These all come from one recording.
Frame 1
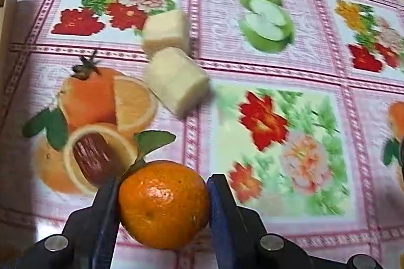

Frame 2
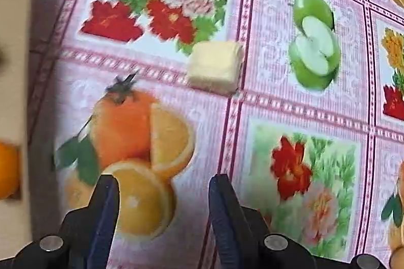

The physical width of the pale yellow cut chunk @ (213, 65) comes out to 31 millimeters.
